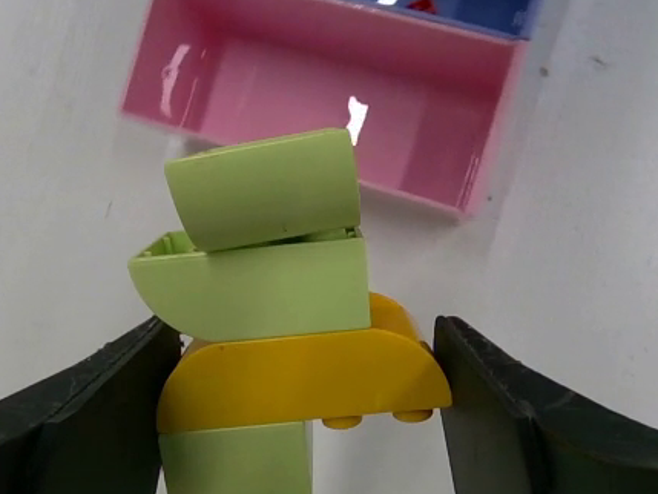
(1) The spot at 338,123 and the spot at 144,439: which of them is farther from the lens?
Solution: the spot at 338,123
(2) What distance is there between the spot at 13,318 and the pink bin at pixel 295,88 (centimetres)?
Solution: around 21.9 cm
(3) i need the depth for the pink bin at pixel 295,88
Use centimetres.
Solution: around 33.2 cm
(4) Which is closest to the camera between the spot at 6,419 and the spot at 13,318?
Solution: the spot at 6,419
